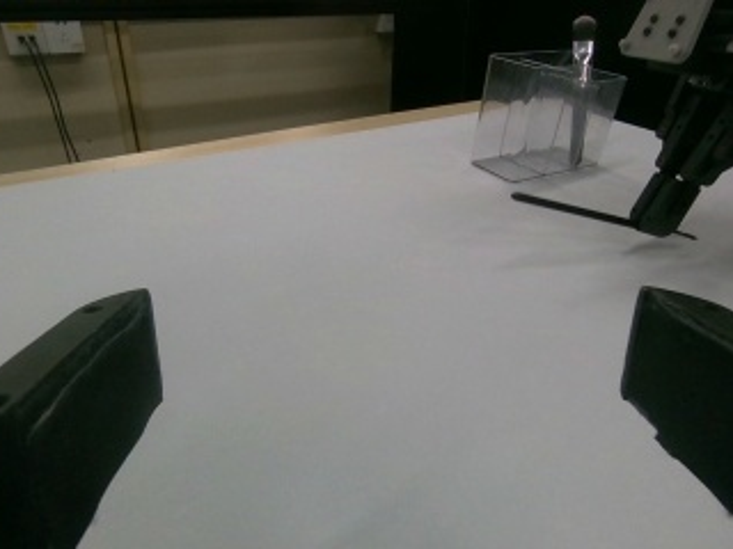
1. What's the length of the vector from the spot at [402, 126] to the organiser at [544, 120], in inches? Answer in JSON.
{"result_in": 7.4}
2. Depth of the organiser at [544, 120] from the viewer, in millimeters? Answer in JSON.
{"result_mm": 434}
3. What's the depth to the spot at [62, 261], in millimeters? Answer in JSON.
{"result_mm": 298}
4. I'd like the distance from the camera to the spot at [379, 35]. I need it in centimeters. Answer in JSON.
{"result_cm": 178.4}
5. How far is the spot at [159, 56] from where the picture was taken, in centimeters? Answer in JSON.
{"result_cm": 136.9}
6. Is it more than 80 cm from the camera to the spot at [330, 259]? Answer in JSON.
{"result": false}
